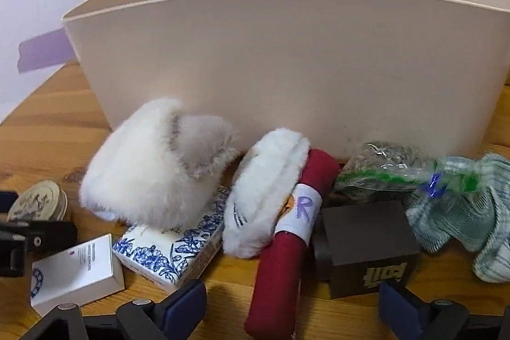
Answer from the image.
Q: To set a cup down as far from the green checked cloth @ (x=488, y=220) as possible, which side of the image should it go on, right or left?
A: left
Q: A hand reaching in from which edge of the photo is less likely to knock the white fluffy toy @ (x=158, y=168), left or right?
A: right
